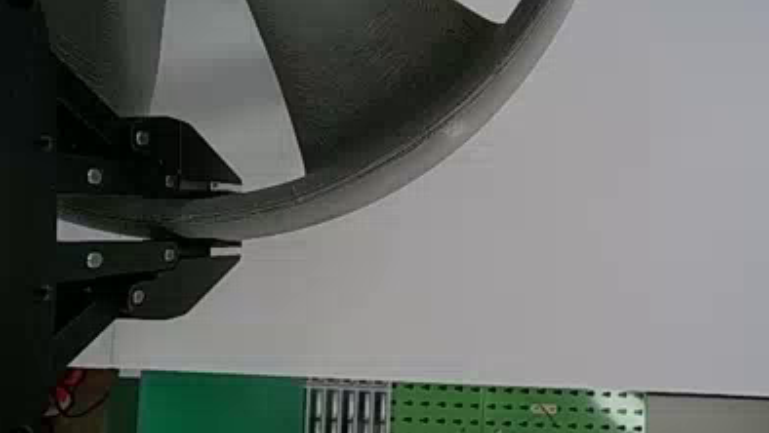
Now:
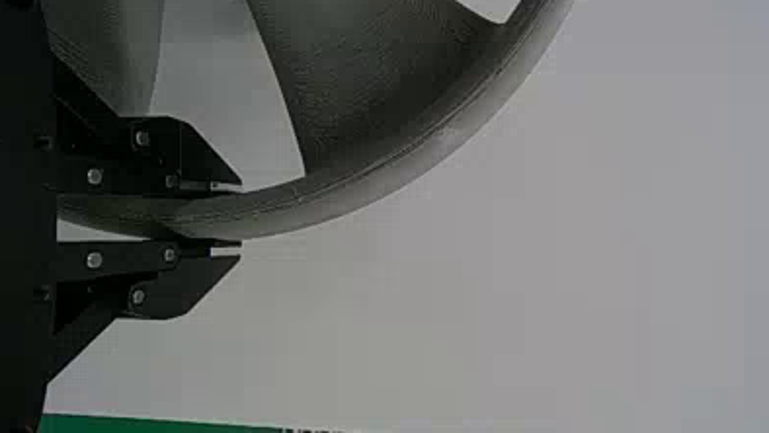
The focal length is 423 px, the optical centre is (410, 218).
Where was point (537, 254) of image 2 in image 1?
[521, 244]
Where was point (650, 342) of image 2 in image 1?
[606, 306]
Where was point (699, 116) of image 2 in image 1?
[631, 142]
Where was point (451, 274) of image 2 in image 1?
[460, 260]
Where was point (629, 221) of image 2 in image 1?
[585, 218]
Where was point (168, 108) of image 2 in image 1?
[257, 149]
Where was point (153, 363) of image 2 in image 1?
[246, 332]
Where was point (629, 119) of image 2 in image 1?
[581, 147]
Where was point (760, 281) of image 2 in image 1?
[683, 259]
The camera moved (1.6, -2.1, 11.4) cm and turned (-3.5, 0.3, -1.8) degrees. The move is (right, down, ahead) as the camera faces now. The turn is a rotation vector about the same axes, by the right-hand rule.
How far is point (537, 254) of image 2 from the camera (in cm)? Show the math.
Match in image 1: (521, 244)
Lens distortion: small
Without the rotation = (521, 244) rotated by (3.5, -0.3, 1.8) degrees = (518, 222)
Parallax in y = 222 - 254 = -32 px
Pixels from centre = 222 - 218 = 4 px
Depth = (focal length × move down - pixels from centre × move ahead) / parallax = (423 × (-2.1) - 4 × 11.4) / (-32) = (-888.3 - 45.6) / (-32) = -933.9 / (-32) = 29.2 cm
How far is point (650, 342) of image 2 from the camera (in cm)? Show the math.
Match in image 1: (606, 306)
Lens distortion: small
Without the rotation = (606, 306) rotated by (3.5, -0.3, 1.8) degrees = (599, 285)
Parallax in y = 285 - 342 = -57 px
Pixels from centre = 285 - 218 = 67 px
Depth = (focal length × move down - pixels from centre × move ahead) / parallax = (423 × (-2.1) - 67 × 11.4) / (-57) = (-888.3 - 763.8) / (-57) = -1652.1 / (-57) = 29.0 cm
